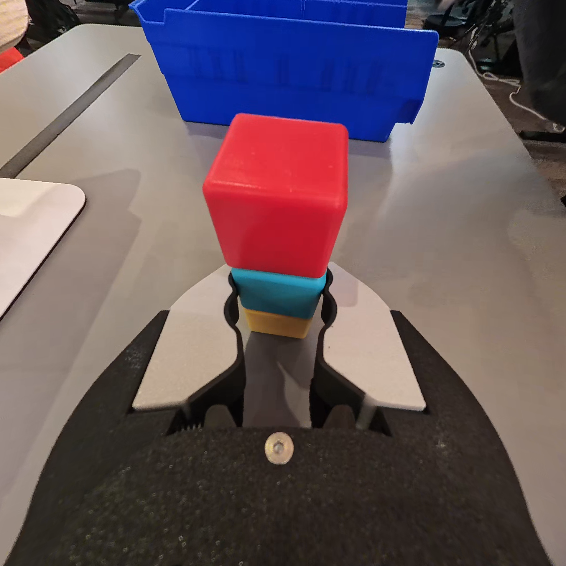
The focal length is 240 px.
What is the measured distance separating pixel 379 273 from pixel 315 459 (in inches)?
6.98

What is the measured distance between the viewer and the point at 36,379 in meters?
0.155

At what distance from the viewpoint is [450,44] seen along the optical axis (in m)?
2.417

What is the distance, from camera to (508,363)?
167mm

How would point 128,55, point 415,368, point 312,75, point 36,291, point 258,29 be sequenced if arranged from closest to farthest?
point 415,368 < point 36,291 < point 258,29 < point 312,75 < point 128,55

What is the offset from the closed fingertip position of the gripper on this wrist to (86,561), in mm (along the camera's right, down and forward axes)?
(-29, 52, -107)

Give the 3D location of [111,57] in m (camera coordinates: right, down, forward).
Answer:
(-0.293, -0.386, 0.405)

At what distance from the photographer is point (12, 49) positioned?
111.5 cm

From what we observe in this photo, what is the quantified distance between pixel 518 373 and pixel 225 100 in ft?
1.237

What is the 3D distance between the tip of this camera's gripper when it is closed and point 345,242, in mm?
99

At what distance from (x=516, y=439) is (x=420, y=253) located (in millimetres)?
141

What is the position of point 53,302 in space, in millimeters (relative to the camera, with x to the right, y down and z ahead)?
(-176, 15, 182)

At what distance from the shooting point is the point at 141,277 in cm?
19.4

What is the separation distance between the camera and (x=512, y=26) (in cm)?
215.6

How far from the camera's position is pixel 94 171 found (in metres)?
0.258

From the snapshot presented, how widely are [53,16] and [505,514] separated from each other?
11.749 ft

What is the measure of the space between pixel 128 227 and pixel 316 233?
216mm

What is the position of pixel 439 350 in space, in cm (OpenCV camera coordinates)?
(11.2, 4.9, 17.1)

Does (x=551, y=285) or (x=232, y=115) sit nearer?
(x=551, y=285)

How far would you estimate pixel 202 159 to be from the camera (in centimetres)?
27.3

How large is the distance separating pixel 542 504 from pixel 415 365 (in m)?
0.152

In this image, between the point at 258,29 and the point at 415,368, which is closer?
the point at 415,368

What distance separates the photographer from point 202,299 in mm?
97

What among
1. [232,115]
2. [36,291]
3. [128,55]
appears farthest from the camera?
[128,55]

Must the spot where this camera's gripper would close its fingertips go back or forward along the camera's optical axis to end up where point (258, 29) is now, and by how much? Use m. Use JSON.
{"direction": "forward", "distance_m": 0.074}

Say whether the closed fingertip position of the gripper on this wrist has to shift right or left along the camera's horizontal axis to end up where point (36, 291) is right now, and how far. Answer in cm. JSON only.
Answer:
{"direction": "left", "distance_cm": 19.2}

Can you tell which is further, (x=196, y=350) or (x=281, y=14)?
(x=281, y=14)
